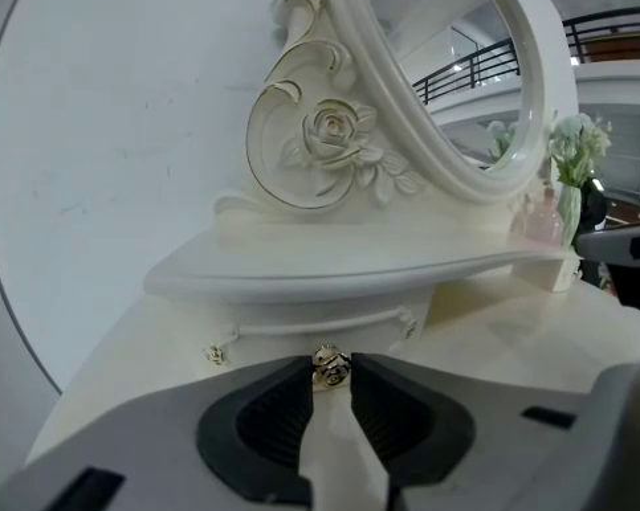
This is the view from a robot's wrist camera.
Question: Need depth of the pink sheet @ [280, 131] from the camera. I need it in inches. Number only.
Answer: not in frame

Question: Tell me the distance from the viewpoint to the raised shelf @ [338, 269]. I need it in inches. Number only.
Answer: 4.0

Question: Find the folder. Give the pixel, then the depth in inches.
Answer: not found

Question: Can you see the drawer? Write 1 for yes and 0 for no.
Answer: 1

